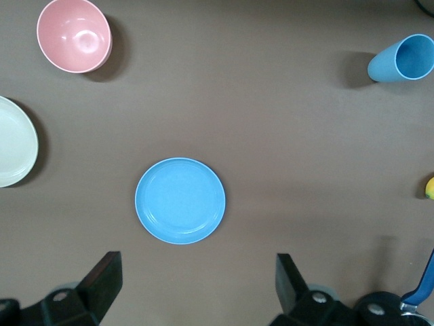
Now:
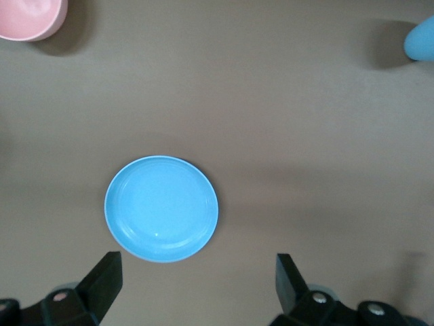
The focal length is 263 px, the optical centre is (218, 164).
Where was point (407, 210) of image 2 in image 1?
[379, 200]
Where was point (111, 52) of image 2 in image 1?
[142, 78]
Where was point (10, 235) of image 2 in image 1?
[58, 223]
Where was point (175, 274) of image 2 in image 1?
[190, 256]
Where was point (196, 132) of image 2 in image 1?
[207, 139]
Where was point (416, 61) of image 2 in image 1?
[378, 82]
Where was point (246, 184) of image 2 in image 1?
[247, 180]
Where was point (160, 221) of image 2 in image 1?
[178, 210]
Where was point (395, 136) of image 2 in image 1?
[365, 141]
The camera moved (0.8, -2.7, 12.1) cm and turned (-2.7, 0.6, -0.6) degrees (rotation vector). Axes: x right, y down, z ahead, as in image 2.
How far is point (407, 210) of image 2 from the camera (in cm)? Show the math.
Same point in image 1: (379, 200)
Lens distortion: small
With the camera's turn undone = (379, 200) rotated by (2.7, -0.6, 0.6) degrees = (374, 189)
Parallax in x = 374 − 407 = -33 px
Pixels from centre = 374 − 218 = 156 px
Depth = (focal length × move right − pixels from centre × move ahead) / parallax = (263 × 0.8 − 156 × 12.1) / (-33) = (210.4 − 1887.6) / (-33) = -1677.2 / (-33) = 50.8 cm
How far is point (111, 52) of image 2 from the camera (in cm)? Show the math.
Same point in image 1: (142, 78)
Lens distortion: small
With the camera's turn undone = (142, 78) rotated by (2.7, -0.6, 0.6) degrees = (139, 63)
Parallax in x = 139 − 111 = 28 px
Pixels from centre = 139 − 218 = -79 px
Depth = (focal length × move right − pixels from centre × move ahead) / parallax = (263 × 0.8 − (-79) × 12.1) / 28 = (210.4 − (-955.9)) / 28 = 1166.3 / 28 = 41.7 cm
